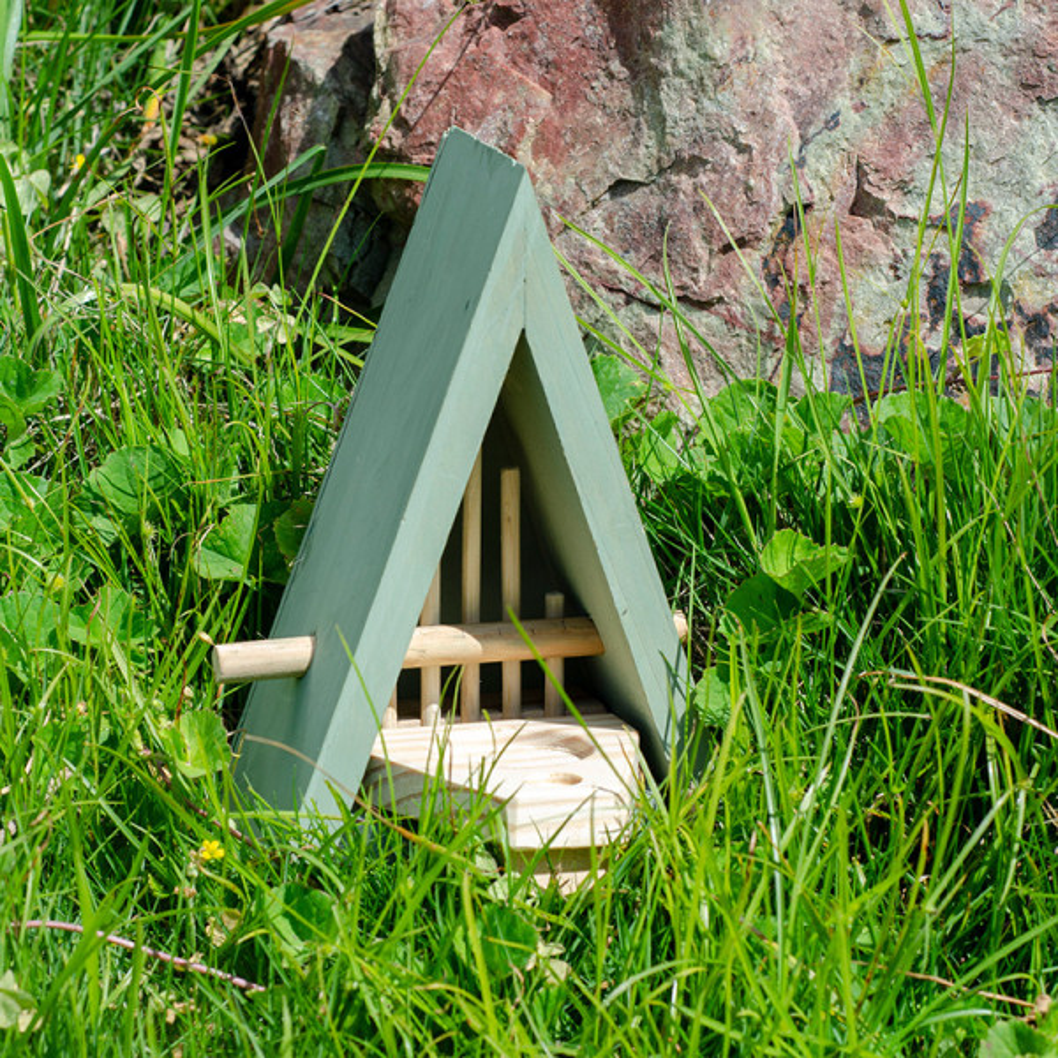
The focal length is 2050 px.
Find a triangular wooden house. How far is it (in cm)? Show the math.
Location: (469, 558)
Opposite edges: (491, 150), (512, 843)
Size in the image = √((512 - 491)² + (843 - 150)²) = 693 px
True size ≈ 23.4 cm
Depth = focal length · true size / size in the image = 2050 · 23.4 / 693 = 69.2 cm
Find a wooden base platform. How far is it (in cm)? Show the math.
Location: (517, 776)
Opposite edges: (369, 762), (637, 783)
Size in the image = √((637 - 369)² + (783 - 762)²) = 269 px
True size ≈ 9.0 cm
Depth = focal length · true size / size in the image = 2050 · 9.0 / 269 = 68.6 cm
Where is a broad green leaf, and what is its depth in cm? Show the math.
Location: (138, 480)
Opposite edges: (90, 484), (184, 478)
Size in the image = √((184 - 90)² + (484 - 478)²) = 94 px
True size ≈ 3.7 cm
Depth = focal length · true size / size in the image = 2050 · 3.7 / 94 = 80.7 cm
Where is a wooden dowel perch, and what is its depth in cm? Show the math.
Location: (425, 646)
Opposite edges: (214, 663), (686, 628)
Size in the image = √((686 - 214)² + (663 - 628)²) = 473 px
True size ≈ 16.4 cm
Depth = focal length · true size / size in the image = 2050 · 16.4 / 473 = 71.1 cm
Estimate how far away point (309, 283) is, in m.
0.963
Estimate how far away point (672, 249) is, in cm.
90.1
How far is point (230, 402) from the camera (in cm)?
86.9
